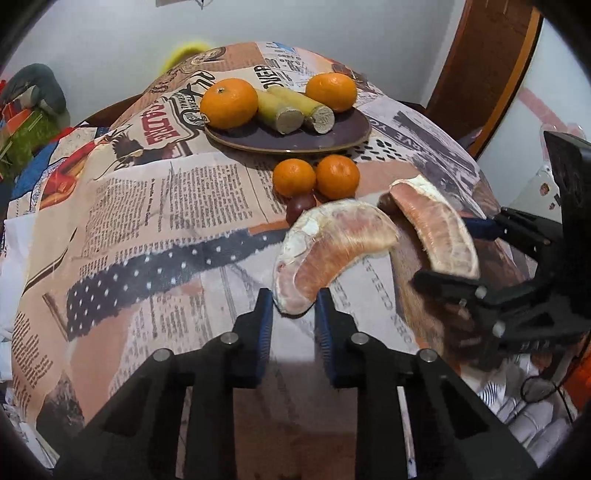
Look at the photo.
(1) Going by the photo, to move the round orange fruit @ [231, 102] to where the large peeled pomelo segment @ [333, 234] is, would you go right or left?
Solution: Right
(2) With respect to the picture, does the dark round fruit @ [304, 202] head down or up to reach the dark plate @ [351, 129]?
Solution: Up
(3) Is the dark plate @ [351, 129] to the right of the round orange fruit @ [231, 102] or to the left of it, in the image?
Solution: Right
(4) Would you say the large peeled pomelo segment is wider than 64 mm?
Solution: No
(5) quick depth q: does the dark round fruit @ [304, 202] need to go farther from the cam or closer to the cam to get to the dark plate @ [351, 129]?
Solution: Farther
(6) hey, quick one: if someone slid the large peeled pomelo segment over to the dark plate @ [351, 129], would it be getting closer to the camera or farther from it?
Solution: Farther
